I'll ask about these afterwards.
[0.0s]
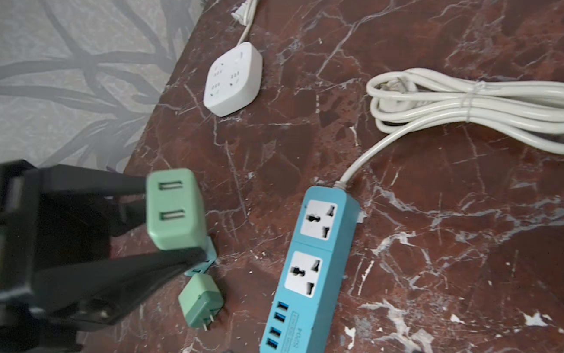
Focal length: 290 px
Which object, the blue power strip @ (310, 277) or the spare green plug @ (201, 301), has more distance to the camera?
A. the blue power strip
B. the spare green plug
B
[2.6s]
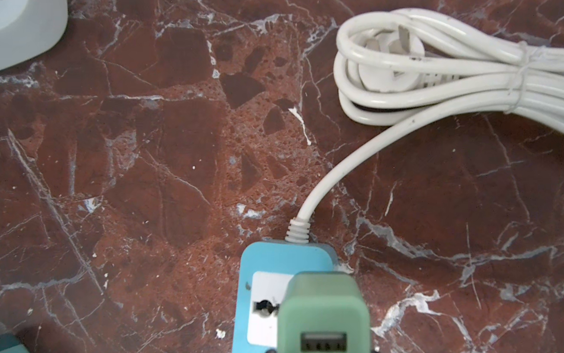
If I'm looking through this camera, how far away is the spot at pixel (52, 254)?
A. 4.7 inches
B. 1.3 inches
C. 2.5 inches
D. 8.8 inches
D
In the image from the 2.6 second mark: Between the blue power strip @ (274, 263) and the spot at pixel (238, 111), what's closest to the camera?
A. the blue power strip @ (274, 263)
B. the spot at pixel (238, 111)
A
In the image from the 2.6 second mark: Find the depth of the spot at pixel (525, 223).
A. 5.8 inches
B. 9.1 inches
A
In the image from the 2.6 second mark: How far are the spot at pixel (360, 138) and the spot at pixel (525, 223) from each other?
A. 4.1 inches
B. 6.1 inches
A
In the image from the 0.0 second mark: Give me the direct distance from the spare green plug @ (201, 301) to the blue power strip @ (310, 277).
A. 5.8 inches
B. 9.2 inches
A
